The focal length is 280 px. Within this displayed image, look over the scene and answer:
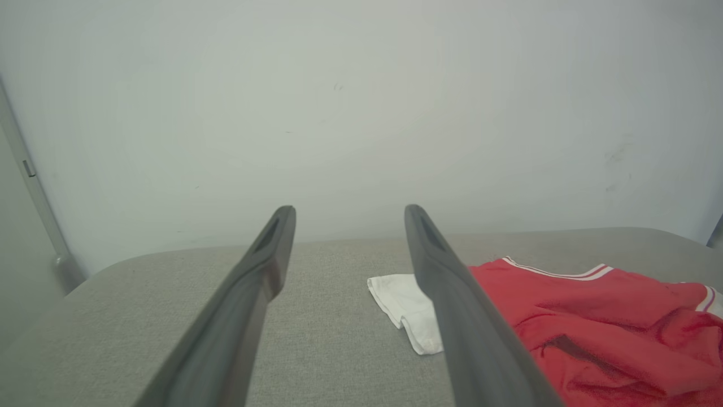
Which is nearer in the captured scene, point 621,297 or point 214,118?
point 621,297

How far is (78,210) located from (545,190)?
111.1cm

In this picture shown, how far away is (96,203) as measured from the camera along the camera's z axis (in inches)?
22.93

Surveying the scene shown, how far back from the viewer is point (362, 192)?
2.117 ft

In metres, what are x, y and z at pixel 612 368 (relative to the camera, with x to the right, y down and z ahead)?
(0.208, 0.145, 0.216)

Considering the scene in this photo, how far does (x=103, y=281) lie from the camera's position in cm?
37.3

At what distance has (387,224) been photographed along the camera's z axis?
0.683 metres

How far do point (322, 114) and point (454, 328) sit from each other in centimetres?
55.5

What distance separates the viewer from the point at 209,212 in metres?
0.619

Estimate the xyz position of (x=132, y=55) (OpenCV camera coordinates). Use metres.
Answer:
(-0.422, -0.257, 0.491)

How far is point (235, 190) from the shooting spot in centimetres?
60.8

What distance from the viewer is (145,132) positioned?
0.542 metres

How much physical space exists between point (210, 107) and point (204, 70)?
68 mm

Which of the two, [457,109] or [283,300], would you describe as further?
[457,109]

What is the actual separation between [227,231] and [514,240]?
1.969ft

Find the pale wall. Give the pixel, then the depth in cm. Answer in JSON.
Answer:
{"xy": [362, 113], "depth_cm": 58.2}

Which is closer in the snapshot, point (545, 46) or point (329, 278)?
point (329, 278)

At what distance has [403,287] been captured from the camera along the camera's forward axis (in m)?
0.345
